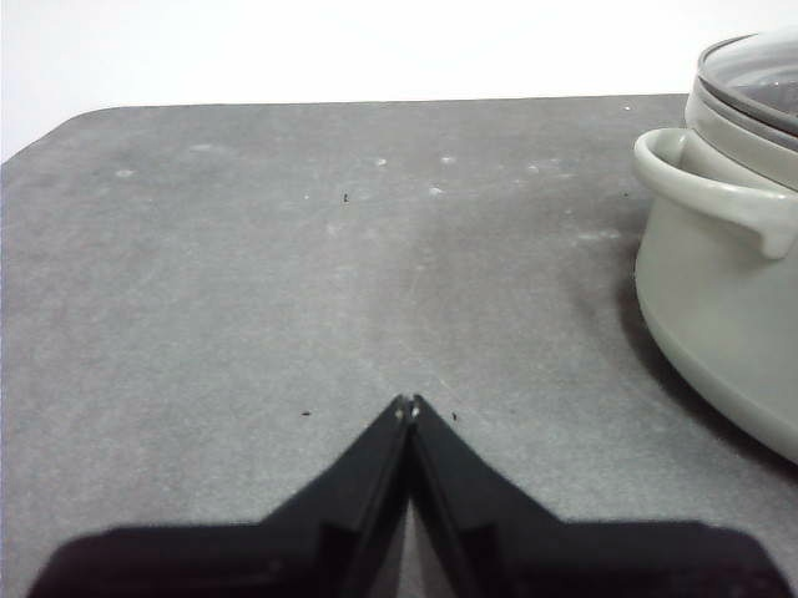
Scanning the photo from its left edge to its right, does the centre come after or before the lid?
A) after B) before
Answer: B)
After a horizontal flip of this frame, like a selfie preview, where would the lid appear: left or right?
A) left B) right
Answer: A)
